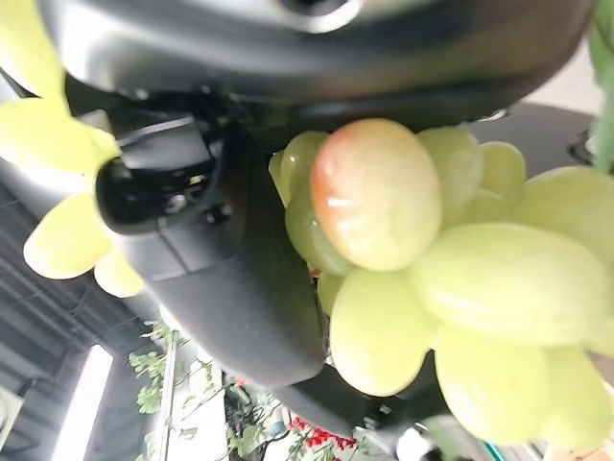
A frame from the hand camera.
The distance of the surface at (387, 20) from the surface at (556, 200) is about 2.2 inches.
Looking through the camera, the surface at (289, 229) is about 2.8 inches away.
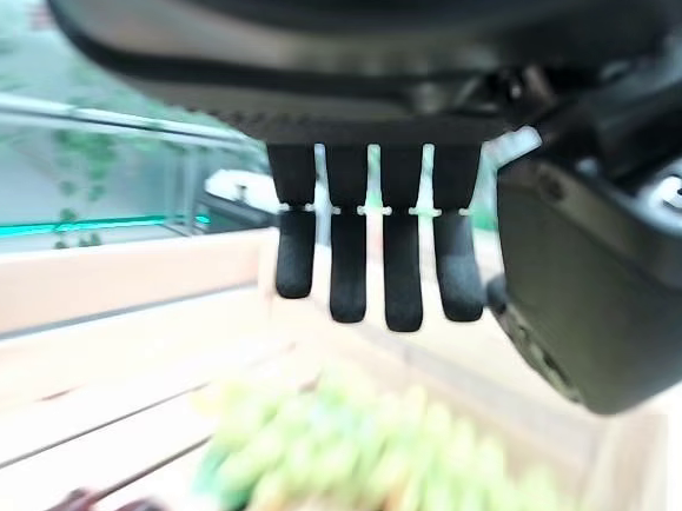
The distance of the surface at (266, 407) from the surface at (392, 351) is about 5.2 inches.
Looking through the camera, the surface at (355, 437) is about 9.7 inches away.
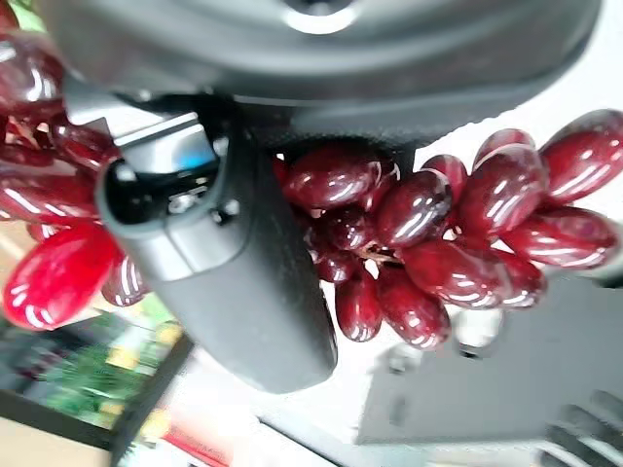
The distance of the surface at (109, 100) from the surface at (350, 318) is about 3.7 inches.
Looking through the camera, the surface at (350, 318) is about 4.3 inches away.
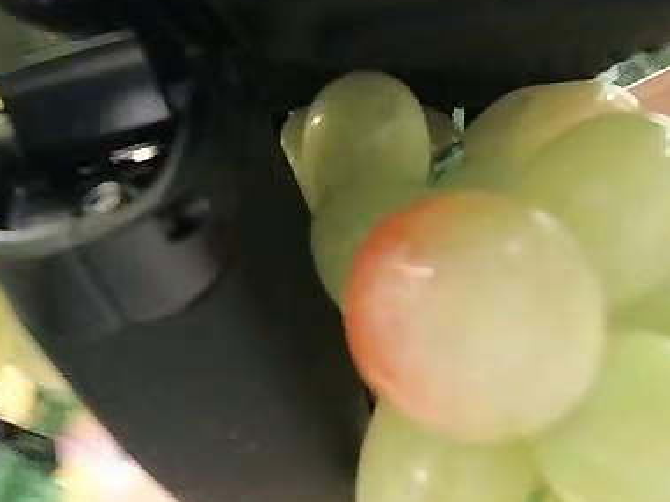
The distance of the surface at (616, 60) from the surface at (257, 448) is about 2.7 inches.
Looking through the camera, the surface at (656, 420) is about 2.0 inches away.
